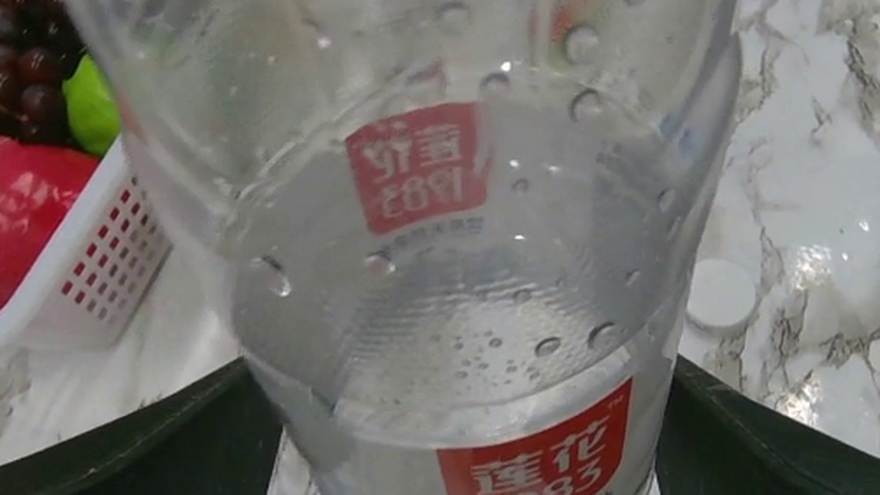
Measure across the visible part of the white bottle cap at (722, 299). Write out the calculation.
Physical span ≈ 3.9 cm
Edge pixels: (716, 333), (730, 262)
Span in the image = √((730 − 716)² + (333 − 262)²) = 72 px
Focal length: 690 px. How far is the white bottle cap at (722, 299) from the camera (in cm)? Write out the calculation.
Depth = focal length × physical span / span in the image = 690 × 3.9 / 72 = 37.4 cm
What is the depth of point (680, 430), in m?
0.123
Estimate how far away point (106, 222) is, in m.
0.330
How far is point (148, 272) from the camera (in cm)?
39.6
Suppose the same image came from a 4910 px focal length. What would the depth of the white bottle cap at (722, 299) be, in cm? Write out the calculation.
Depth = focal length × physical span / span in the image = 4910 × 3.9 / 72 = 266.0 cm
